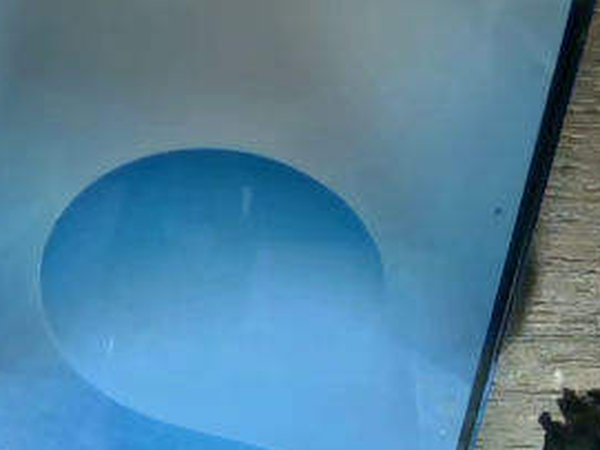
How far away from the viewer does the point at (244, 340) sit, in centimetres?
9.7cm
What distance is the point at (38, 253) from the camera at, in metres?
0.089m
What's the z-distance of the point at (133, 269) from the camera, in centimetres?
9.0cm
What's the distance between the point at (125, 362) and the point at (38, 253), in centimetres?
2.0cm
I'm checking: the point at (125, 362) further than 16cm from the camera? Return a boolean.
false
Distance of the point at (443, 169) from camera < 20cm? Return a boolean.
true
